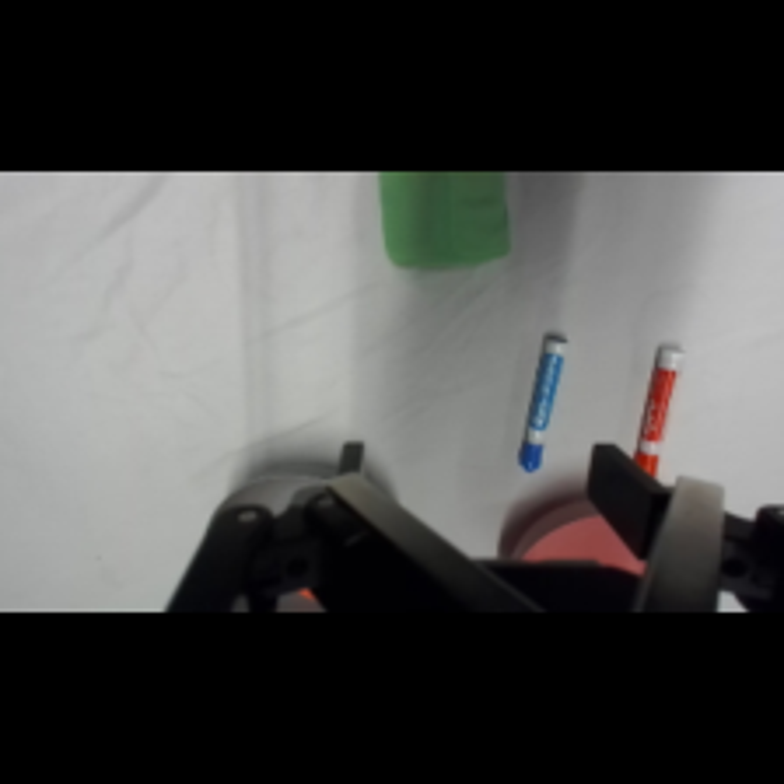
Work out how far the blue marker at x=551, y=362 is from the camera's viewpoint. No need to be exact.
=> 37 cm.
